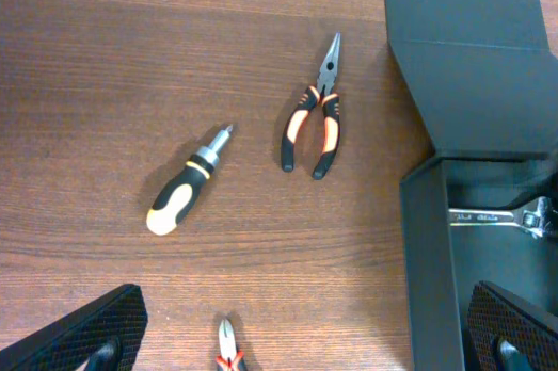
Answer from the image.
Question: Which is closer to the gripper's jaws: the screwdriver, or the long-nose pliers at column 319, row 92?
Answer: The screwdriver.

